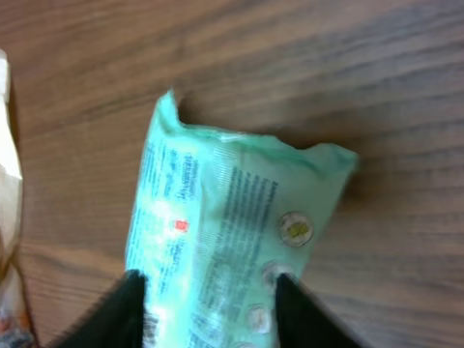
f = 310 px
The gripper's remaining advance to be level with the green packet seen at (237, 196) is 4 centimetres.
